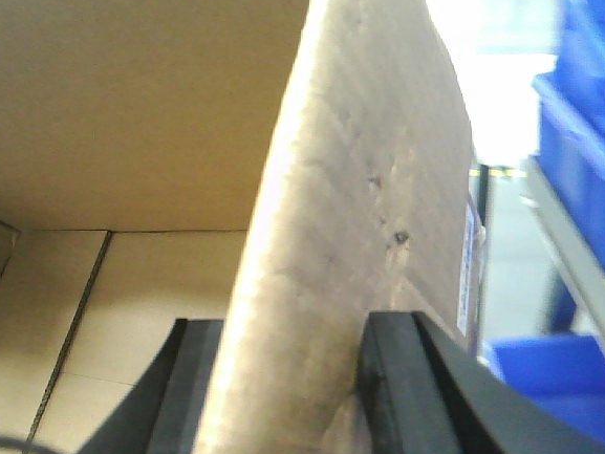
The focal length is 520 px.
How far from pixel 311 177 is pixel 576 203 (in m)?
0.725

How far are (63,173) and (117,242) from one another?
0.271ft

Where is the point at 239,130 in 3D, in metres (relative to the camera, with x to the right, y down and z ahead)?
(-0.032, -0.050, 0.265)

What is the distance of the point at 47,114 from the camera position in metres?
0.287

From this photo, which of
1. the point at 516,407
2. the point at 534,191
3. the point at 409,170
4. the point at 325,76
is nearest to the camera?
the point at 516,407

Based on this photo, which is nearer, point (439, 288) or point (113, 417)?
point (113, 417)

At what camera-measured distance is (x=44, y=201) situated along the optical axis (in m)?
0.377

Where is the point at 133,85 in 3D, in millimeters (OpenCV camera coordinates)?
(-78, -65, 238)

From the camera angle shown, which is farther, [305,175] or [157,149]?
[157,149]

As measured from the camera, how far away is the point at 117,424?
0.254 ft

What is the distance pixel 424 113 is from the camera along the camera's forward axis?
150 millimetres

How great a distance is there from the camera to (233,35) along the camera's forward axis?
0.650 feet

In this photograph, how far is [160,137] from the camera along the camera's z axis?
11.10 inches

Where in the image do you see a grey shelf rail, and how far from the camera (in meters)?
(576, 249), 0.729 meters

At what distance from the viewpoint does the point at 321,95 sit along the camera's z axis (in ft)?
0.319

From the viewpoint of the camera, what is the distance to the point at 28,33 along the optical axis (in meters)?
0.227

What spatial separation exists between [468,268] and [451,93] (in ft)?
0.251

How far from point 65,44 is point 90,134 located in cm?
7.6
